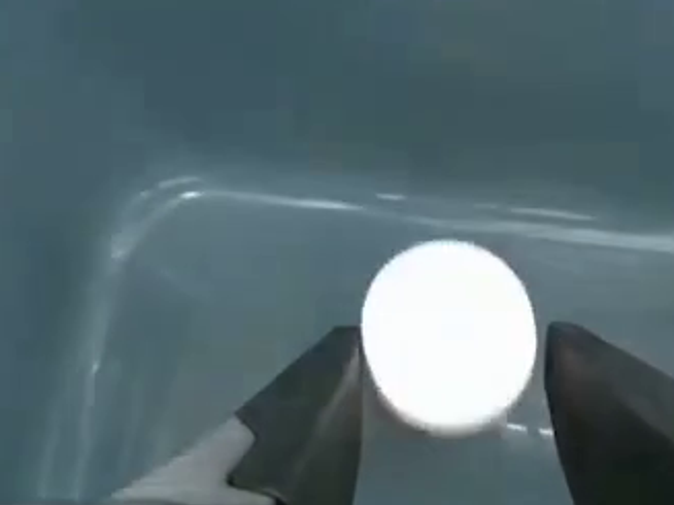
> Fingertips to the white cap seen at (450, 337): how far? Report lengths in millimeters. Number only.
9
